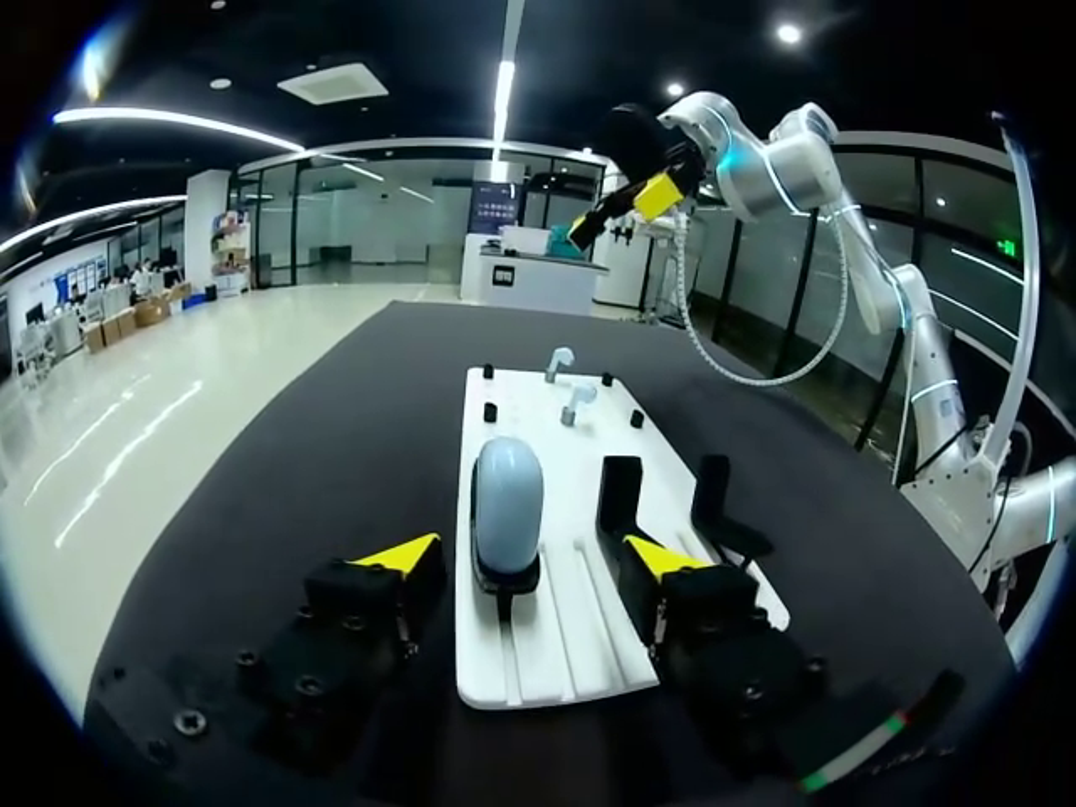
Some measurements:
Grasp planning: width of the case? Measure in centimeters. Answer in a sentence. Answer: To fit around the case, the fingers should spread 2.4 centimetres.
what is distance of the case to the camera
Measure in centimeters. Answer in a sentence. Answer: The distance between the lens and the case is 11.4 centimetres.
